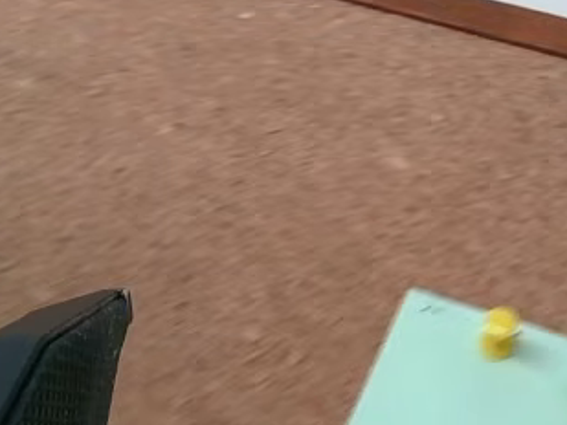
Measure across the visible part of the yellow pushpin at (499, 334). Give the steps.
Real span ~ 1.1 cm
Edge pixels: (492, 360), (507, 309)
Span in the image = sqrt((507 - 492)**2 + (360 - 309)**2) = 53 px
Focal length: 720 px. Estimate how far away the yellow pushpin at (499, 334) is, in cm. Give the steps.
Depth = focal length * real span / span in the image = 720 * 1.1 / 53 = 14.9 cm
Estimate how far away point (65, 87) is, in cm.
22.1
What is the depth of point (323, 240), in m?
0.177
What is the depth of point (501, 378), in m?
0.151
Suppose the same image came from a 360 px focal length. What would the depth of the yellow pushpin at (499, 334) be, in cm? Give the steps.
Depth = focal length * real span / span in the image = 360 * 1.1 / 53 = 7.5 cm
